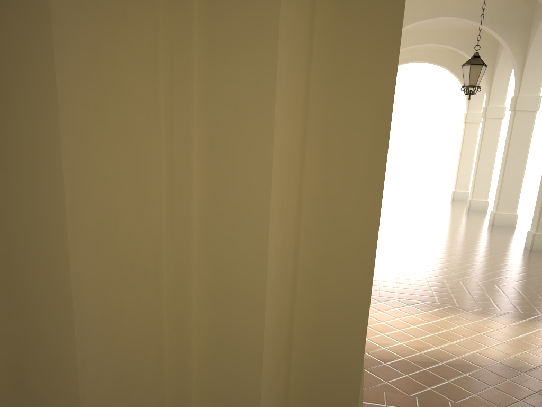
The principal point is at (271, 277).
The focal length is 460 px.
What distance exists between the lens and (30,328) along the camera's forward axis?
1205 mm

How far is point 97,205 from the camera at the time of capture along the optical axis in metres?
1.22

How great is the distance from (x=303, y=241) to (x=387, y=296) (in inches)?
195

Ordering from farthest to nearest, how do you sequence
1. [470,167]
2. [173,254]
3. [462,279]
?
[470,167] → [462,279] → [173,254]

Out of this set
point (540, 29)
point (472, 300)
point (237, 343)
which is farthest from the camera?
point (540, 29)

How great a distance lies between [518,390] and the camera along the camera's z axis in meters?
4.67

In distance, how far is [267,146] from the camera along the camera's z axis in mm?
1710

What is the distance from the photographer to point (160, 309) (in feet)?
5.56

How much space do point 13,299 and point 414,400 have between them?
3941mm

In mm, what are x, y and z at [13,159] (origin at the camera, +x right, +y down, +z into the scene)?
(-602, -276, 1084)

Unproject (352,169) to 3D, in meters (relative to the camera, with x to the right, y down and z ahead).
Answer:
(0.46, -0.61, 2.63)

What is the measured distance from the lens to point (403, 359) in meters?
5.23

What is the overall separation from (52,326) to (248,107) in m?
1.01

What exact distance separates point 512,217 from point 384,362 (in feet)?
40.0

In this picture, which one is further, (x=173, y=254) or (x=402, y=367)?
(x=402, y=367)

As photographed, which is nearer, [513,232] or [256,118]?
[256,118]

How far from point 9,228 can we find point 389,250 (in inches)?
400

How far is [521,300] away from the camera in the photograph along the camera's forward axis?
7559 millimetres

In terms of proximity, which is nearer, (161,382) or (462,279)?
(161,382)

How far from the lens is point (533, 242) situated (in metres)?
11.6

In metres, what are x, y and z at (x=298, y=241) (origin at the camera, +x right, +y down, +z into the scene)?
(0.16, -0.21, 2.68)

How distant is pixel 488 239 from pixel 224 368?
12419mm

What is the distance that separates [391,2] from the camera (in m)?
2.37
